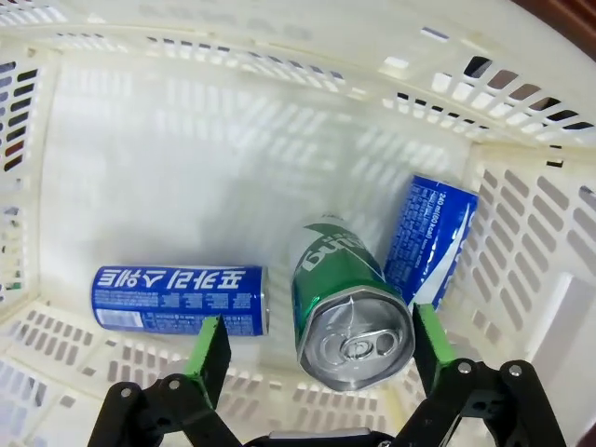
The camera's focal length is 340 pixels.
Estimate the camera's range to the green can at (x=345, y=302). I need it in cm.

12.8cm.

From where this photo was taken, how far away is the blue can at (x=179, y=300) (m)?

0.216m.

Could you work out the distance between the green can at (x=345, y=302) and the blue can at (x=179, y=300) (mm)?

135mm.

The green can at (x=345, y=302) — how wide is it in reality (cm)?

4.6cm.

